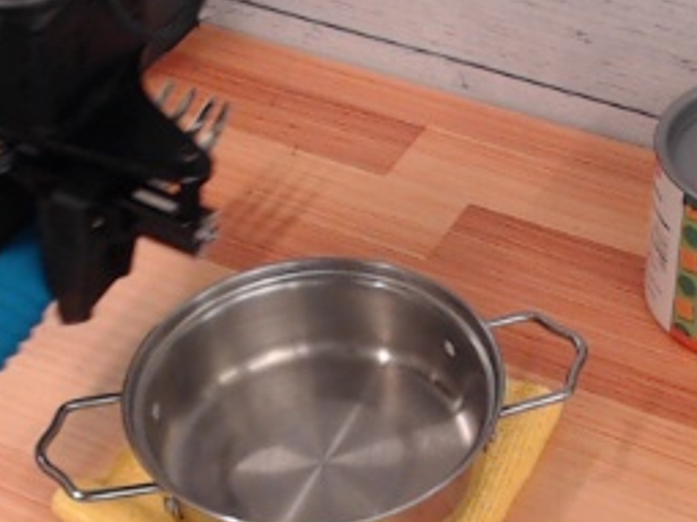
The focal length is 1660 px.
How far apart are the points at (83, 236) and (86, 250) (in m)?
0.005
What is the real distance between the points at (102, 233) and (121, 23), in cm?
5.3
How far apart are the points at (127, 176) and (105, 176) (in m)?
0.008
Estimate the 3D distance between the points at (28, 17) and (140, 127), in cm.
4.8
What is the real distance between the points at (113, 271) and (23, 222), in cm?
3.1
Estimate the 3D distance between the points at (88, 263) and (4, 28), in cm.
7.0
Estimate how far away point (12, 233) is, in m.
0.466
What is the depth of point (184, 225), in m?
0.421
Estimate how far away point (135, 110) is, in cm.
41.9
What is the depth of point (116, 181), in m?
0.421
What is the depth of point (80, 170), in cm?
42.1
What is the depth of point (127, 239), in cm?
45.8
